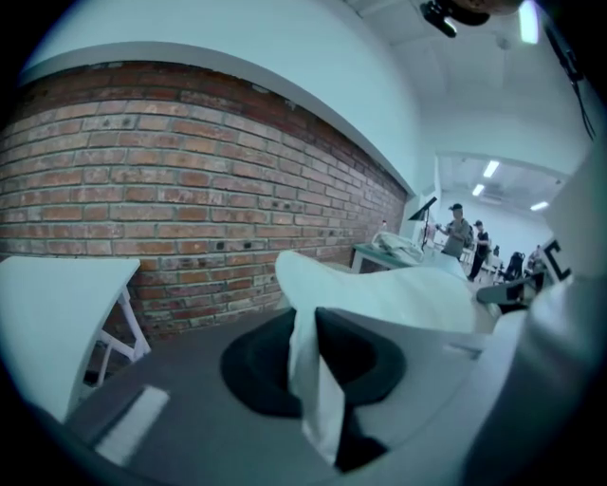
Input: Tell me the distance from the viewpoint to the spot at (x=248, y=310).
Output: Roughly 26 inches.
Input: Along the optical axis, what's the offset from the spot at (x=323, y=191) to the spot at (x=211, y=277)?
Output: Roughly -10 inches.
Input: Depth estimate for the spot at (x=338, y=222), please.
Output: Roughly 35 inches.
